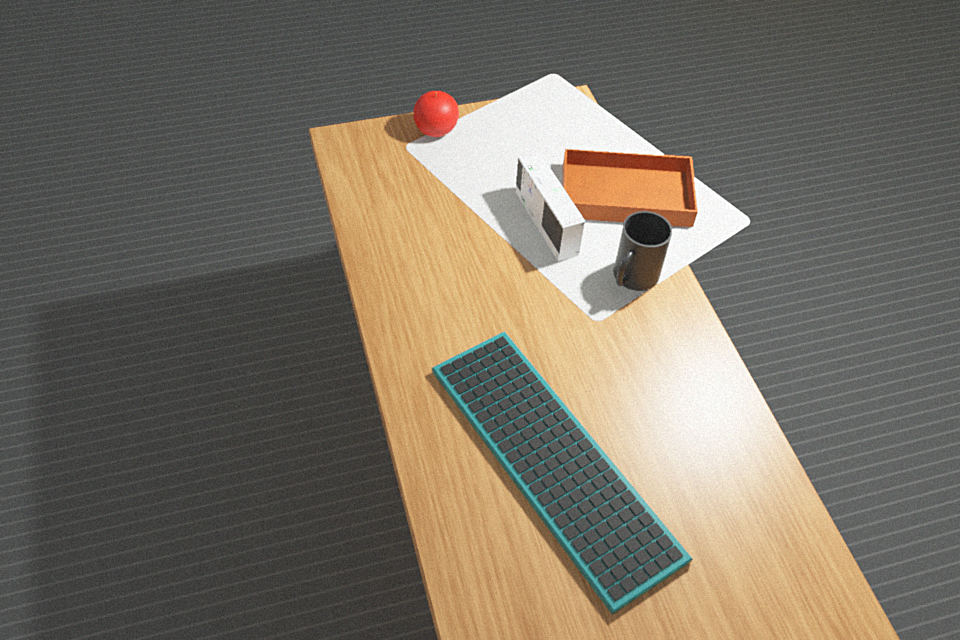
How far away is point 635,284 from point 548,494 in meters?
0.405

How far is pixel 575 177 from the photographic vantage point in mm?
1621

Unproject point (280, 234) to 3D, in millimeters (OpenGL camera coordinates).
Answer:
(-520, 223, -2378)

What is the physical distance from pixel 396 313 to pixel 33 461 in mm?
1024

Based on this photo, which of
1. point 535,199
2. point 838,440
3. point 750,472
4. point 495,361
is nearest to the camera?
point 750,472

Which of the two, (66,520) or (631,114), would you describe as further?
(631,114)

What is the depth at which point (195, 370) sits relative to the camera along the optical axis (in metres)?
2.104

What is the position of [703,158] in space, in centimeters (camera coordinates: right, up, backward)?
(64.0, 46.2, -261.3)

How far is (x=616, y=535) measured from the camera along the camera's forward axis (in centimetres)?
118.7

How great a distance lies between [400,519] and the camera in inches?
74.38

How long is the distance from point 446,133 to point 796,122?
58.59 inches

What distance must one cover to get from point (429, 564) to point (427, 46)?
210.3 cm

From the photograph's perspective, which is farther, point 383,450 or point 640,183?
point 383,450

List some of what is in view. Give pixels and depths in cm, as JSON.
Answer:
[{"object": "box", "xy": [549, 206], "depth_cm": 146.5}, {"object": "keyboard", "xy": [562, 472], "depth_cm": 123.8}]

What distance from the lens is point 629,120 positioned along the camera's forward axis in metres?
2.708

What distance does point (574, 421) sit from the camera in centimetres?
129.3

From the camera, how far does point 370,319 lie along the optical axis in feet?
4.636

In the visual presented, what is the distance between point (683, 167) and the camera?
1.630 meters
